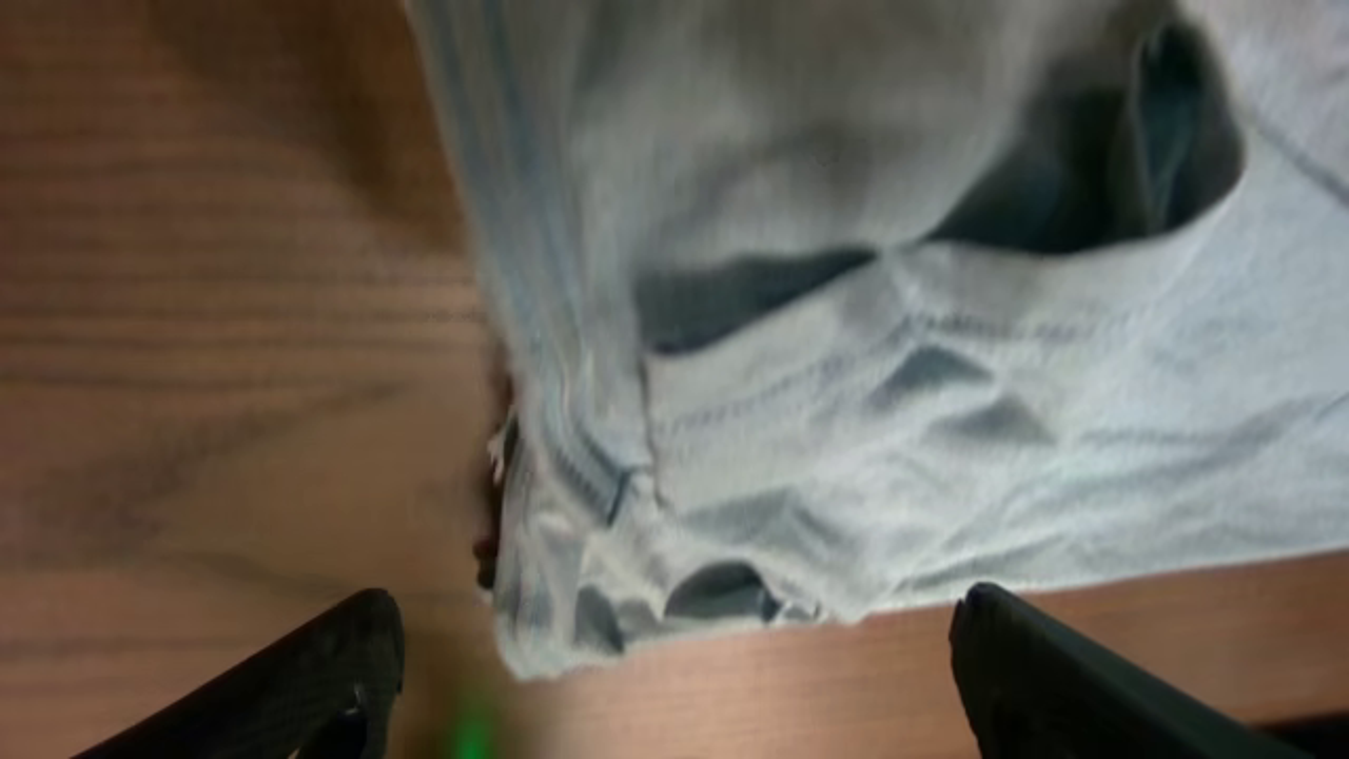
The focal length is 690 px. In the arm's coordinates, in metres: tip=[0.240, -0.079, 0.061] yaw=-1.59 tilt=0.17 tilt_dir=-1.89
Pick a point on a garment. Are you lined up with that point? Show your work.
Garment: at (915, 243)
Where the gripper would land: (627, 384)
Error right in the picture ~ 0.063 m
Error up in the picture ~ 0.030 m
Picture right, in the arm's axes = (cos(yaw), sin(yaw)) = (cos(-1.59), sin(-1.59)) = (-0.019, -1.000)
Picture up, in the arm's axes = (-sin(yaw), cos(yaw)) = (1.000, -0.019)
Move = error right * picture right + error up * picture up = 0.063 * (-0.019, -1.000) + 0.030 * (1.000, -0.019) = (0.029, -0.064) m
Target = tip + move = (0.240, -0.079) + (0.029, -0.064) = (0.269, -0.143) m
Distance to move = sqrt(0.029**2 + (-0.064)**2) = 0.070 m
Lined up (within 0.02 m)? 0.070 >= 0.02, so no
